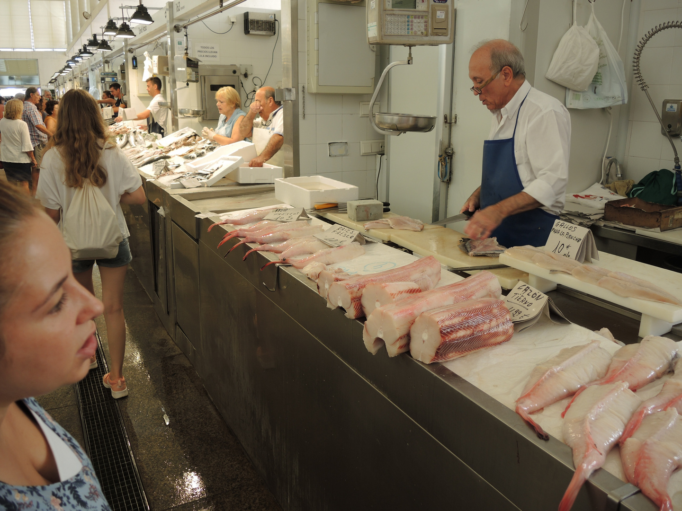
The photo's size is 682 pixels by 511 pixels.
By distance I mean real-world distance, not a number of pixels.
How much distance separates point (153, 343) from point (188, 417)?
3.83 ft

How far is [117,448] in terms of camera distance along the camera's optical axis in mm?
2807

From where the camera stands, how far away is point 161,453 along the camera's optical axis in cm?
278

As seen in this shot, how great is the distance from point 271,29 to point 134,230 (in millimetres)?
4093

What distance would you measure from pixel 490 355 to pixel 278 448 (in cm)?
131

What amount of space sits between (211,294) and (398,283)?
1.78 meters

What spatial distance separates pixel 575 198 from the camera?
4.22m

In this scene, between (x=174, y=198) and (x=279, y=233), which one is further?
(x=174, y=198)

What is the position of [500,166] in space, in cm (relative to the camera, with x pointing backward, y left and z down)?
(-301, -89, -50)

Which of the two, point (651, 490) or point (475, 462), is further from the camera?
point (475, 462)

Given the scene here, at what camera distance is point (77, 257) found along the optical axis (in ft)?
9.74

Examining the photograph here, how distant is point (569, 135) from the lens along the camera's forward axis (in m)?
2.82

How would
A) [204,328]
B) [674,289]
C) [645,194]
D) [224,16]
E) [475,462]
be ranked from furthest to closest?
1. [224,16]
2. [645,194]
3. [204,328]
4. [674,289]
5. [475,462]

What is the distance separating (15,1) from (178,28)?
23.6 meters

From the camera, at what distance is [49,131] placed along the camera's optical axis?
11562mm

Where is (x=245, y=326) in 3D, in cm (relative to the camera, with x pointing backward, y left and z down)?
(-262, 46, 34)

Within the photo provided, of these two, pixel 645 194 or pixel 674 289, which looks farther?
pixel 645 194

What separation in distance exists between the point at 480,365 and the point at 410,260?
0.85 meters

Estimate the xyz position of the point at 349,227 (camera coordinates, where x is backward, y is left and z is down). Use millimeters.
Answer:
(-2830, -46, -147)

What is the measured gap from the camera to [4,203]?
68 centimetres

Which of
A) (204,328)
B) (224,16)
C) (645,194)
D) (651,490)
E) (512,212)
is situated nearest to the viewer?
(651,490)

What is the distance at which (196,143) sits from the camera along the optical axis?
5875 millimetres

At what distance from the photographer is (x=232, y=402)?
9.57 feet
